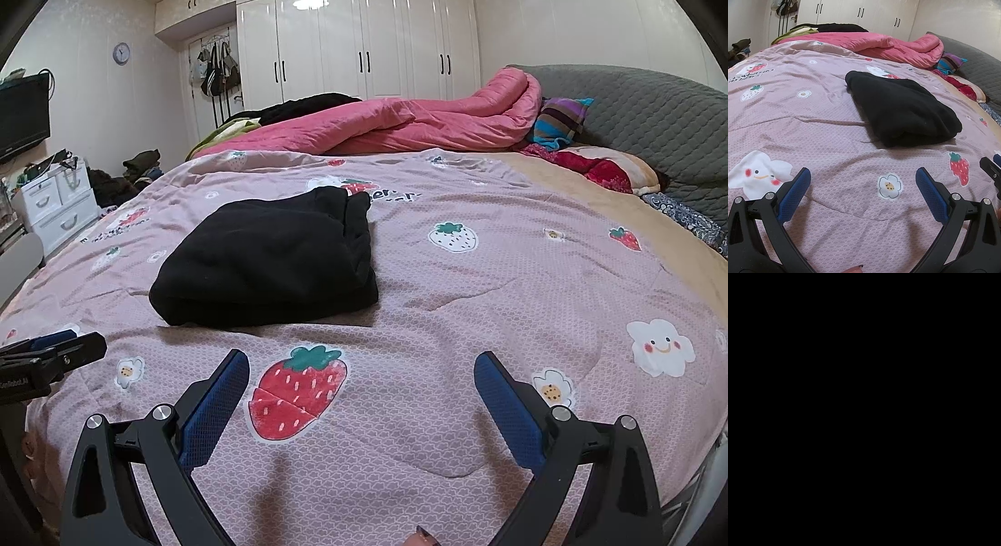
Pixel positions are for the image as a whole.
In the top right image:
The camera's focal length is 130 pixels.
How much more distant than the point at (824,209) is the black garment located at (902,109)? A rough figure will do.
7cm
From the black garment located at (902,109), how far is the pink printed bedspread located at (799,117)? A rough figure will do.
17cm
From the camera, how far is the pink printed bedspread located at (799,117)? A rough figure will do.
21cm
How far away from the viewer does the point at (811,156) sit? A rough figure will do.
15cm
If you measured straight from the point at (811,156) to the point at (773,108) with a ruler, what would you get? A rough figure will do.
14cm
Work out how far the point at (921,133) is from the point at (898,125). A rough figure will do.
4cm
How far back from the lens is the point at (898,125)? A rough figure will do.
17cm
